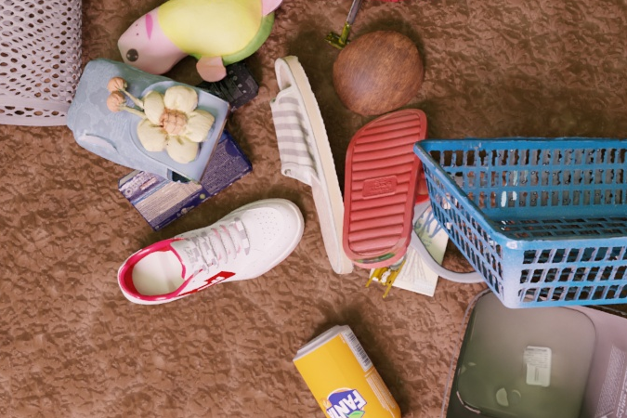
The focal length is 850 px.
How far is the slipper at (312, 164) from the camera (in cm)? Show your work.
Opposite edges: (281, 57), (335, 272)
Real size across the view ≈ 26.6 cm
Size in pixels = √((335 - 281)² + (272 - 57)²) = 222 px
Depth = focal length × real size / size in pixels = 850 × 26.6 / 222 = 101.8 cm
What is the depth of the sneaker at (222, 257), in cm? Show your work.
Opposite edges: (122, 294), (303, 217)
Real size across the view ≈ 23.8 cm
Size in pixels = √((303 - 122)² + (294 - 217)²) = 197 px
Depth = focal length × real size / size in pixels = 850 × 23.8 / 197 = 102.7 cm
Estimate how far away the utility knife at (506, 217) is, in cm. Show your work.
Opposite edges: (507, 156), (509, 260)
Real size across the view ≈ 12.7 cm
Size in pixels = √((509 - 507)² + (260 - 156)²) = 104 px
Depth = focal length × real size / size in pixels = 850 × 12.7 / 104 = 103.8 cm
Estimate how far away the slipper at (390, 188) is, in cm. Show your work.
Opposite edges: (390, 112), (384, 267)
Real size across the view ≈ 17.8 cm
Size in pixels = √((390 - 384)² + (267 - 112)²) = 155 px
Depth = focal length × real size / size in pixels = 850 × 17.8 / 155 = 97.6 cm
